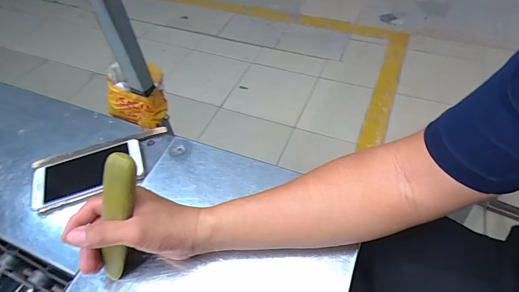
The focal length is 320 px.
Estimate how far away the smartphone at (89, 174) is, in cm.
46.8
